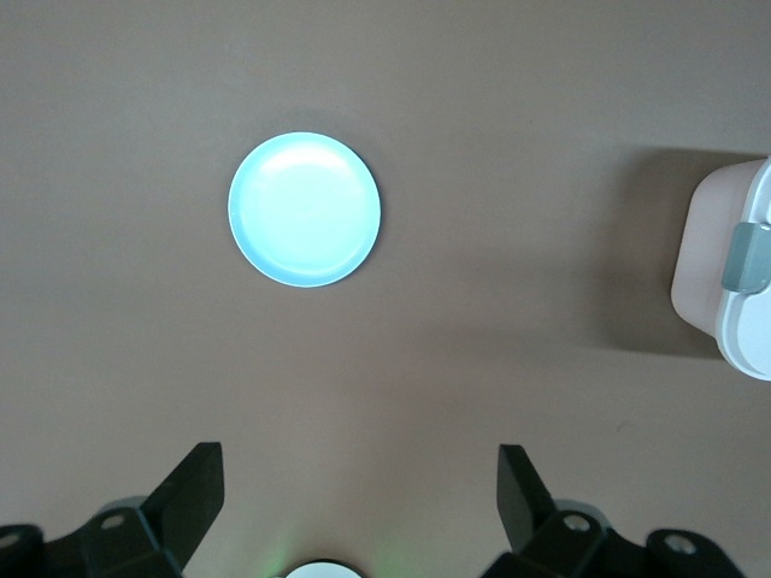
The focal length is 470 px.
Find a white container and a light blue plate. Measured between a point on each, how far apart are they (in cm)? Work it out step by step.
White container: pixel (731, 198), depth ≈ 47.0 cm
Light blue plate: pixel (304, 204), depth ≈ 57.6 cm
Gap in the image plane ≈ 45.3 cm
Depth gap = 57.6 - 47.0 = 10.6 cm
Straight-line distance = √(gap in the image plane² + depth gap²) = √(45.3² + 10.6²) = 46.5 cm
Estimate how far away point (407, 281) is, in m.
0.60
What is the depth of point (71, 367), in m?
0.64
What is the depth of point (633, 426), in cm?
63.3
